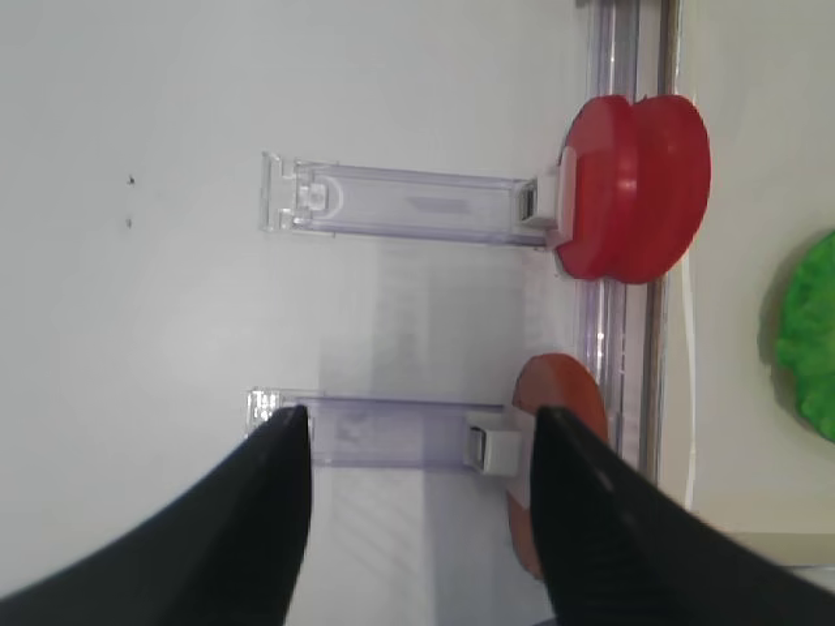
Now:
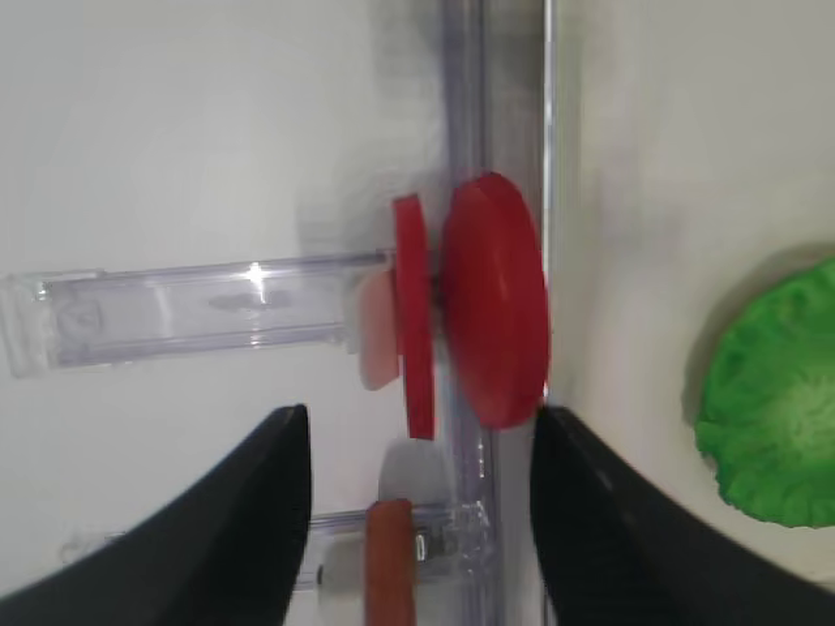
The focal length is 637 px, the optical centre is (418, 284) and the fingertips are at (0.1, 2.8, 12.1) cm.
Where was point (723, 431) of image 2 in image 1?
[796, 349]
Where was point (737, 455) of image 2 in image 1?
[809, 374]
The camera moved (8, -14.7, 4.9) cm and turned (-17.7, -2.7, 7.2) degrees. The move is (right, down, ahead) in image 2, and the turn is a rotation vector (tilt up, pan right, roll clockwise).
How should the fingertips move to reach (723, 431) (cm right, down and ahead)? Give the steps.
Same point in image 1: (796, 349)
Lens distortion: small
Corrected for the turn = (796, 349) rotated by (17.7, 2.7, -7.2) degrees = (842, 96)
Shift in y = 96 - 431 = -335 px
Pixels from centre = 96 - 284 = -188 px
Depth = (focal length * move down - pixels from centre * move ahead) / shift = (637 * (-14.7) - (-188) * 4.9) / (-335) = (-9363.9 - (-921.2)) / (-335) = -8442.7 / (-335) = 25.2 cm
Right of the camera ≈ 11.9 cm
Down from the camera ≈ 5.7 cm
From the fingertips = (right, down, depth) - fingertips = (11.9, 5.7, 25.2) - (0.1, 2.8, 12.1) = (11.8, 2.9, 13.1) cm
If I closed now, would that point be between the fingertips? no
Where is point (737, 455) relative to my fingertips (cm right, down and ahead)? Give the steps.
Same point in image 1: (809, 374)
Lens distortion: small
Corrected for the turn = (809, 374) rotated by (17.7, 2.7, -7.2) degrees = (855, 121)
Shift in y = 121 - 455 = -334 px
Pixels from centre = 121 - 284 = -163 px
Depth = (focal length * move down - pixels from centre * move ahead) / shift = (637 * (-14.7) - (-163) * 4.9) / (-334) = (-9363.9 - (-798.7)) / (-334) = -8565.2 / (-334) = 25.6 cm
Right of the camera = (x - centre x) * depth / focal length = (737 - 418) * 25.6 / 637 = 12.8 cm
Down from the camera = (y - centre y) * depth / focal length = (455 - 284) * 25.6 / 637 = 6.9 cm
From the fingertips = (right, down, depth) - fingertips = (12.8, 6.9, 25.6) - (0.1, 2.8, 12.1) = (12.7, 4.1, 13.5) cm
If I closed now, would that point be between the fingertips? no
